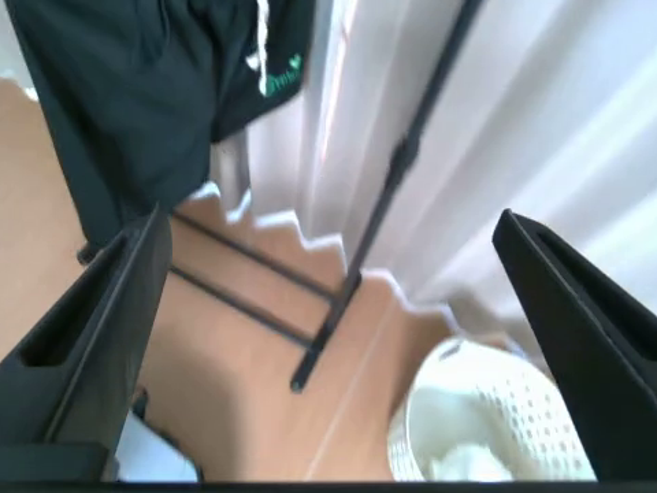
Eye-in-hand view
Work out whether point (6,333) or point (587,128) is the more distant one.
point (6,333)
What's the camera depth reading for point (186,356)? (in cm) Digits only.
124
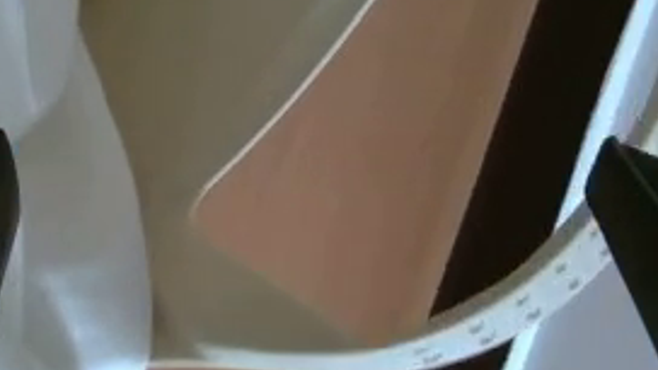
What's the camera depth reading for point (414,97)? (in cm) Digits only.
64
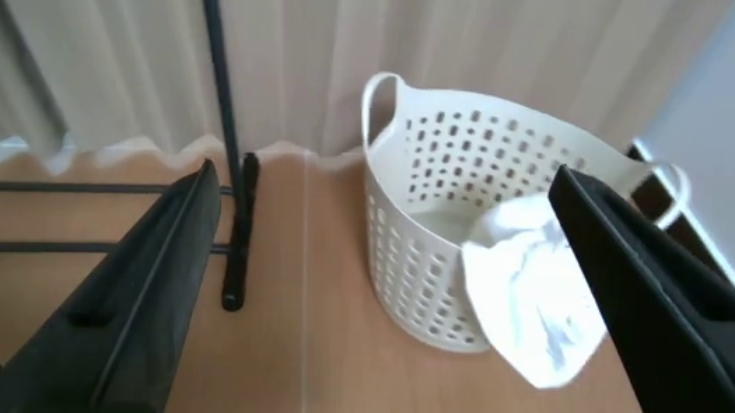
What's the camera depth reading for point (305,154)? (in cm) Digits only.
116
